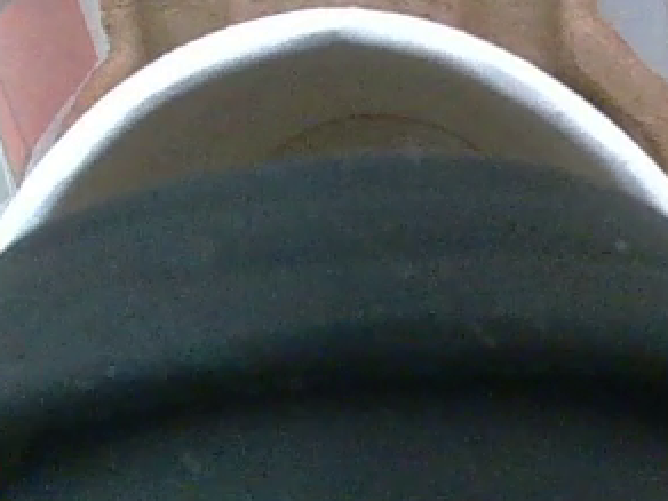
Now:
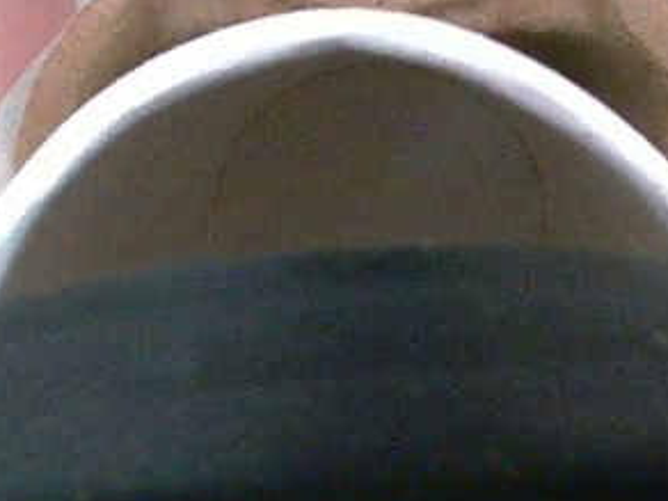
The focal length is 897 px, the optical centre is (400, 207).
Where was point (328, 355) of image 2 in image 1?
moved
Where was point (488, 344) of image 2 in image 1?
moved
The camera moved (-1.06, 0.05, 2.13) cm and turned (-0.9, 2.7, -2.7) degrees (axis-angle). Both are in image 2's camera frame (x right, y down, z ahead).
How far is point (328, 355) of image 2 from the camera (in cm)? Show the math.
In image 1: it moved, so can't triangulate
Depth ≈ 6.1 cm
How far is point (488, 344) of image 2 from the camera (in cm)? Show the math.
In image 1: it moved, so can't triangulate
Depth ≈ 6.2 cm
